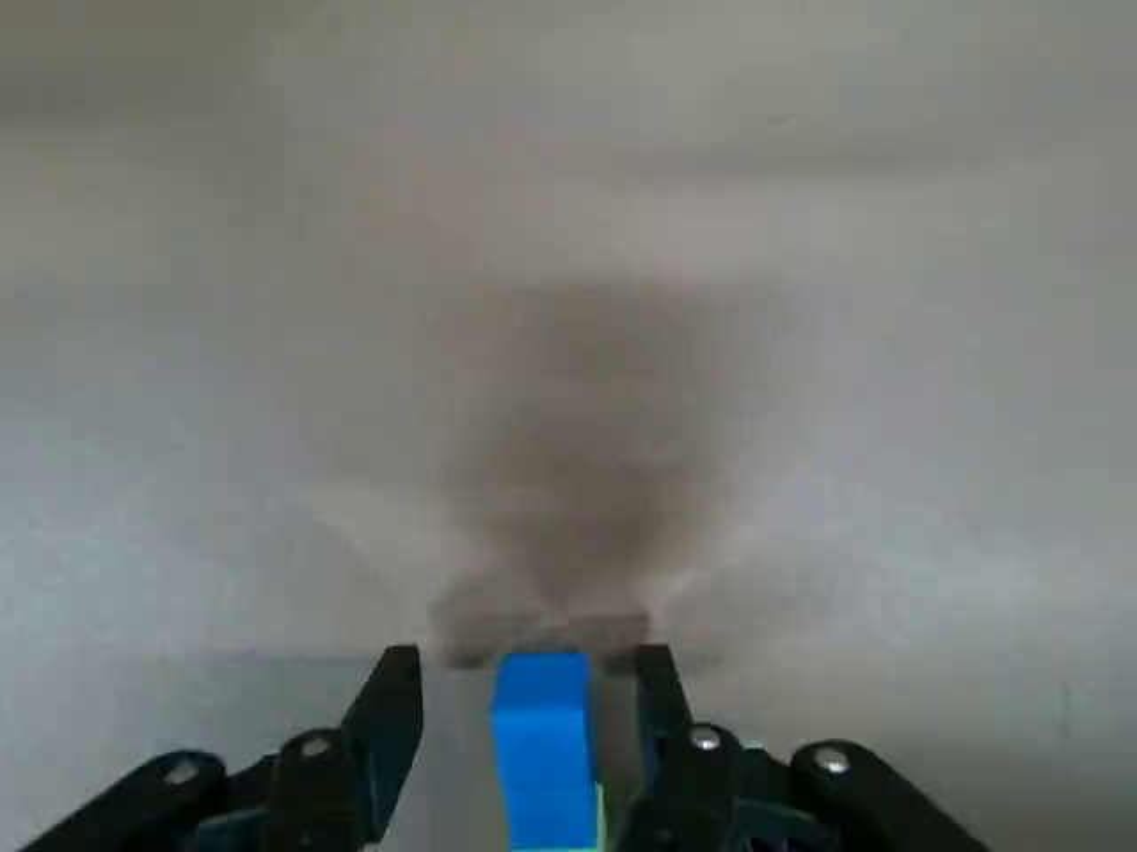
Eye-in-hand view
* **the blue magnetic cube @ (542, 737) camera depth (m):** 0.132
* **the blue magnetic cube @ (542, 737) measured width (m):** 0.018
